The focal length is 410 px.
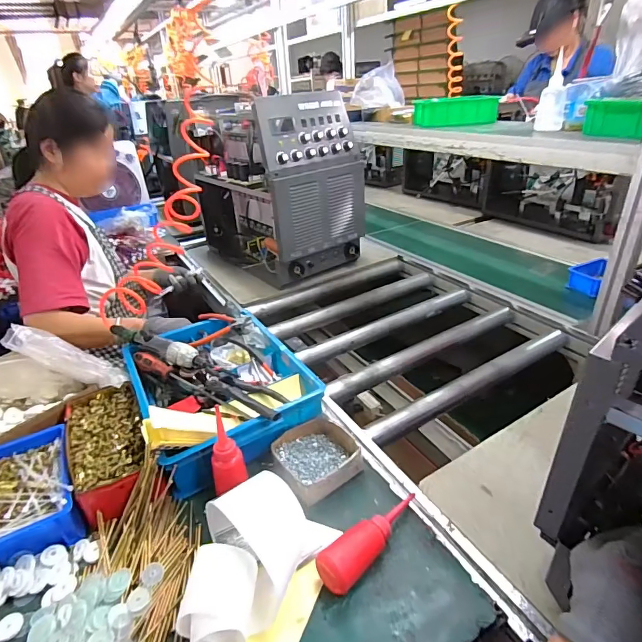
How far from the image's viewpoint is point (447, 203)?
2.087 meters

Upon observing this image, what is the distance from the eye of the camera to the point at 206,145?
144.3cm

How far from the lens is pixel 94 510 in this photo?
1.872 ft

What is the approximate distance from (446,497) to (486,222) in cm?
145.1

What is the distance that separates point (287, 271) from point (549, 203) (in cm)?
112.5

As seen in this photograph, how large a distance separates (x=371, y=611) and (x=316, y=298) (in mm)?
968

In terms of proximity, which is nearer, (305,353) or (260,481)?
(260,481)

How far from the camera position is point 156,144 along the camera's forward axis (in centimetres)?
225.6

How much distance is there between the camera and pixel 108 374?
765mm

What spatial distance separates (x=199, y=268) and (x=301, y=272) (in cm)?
37.7

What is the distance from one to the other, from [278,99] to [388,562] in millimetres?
1089

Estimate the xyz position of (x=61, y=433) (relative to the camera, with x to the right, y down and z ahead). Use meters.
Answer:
(-0.423, 0.184, 0.671)

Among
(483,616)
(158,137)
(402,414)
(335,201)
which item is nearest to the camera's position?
(483,616)

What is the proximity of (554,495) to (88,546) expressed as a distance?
57.8cm

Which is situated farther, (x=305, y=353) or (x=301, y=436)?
(x=305, y=353)

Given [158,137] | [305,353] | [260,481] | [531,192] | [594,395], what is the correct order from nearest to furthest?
[594,395]
[260,481]
[305,353]
[531,192]
[158,137]

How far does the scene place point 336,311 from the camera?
45.89 inches

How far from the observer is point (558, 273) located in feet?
4.027

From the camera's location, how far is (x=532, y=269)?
1.327 meters

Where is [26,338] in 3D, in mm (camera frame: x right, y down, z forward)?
(-523, 32, 733)

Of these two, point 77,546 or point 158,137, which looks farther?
point 158,137

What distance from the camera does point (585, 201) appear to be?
1540mm

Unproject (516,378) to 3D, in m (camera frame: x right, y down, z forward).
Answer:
(0.879, 0.259, 1.858)
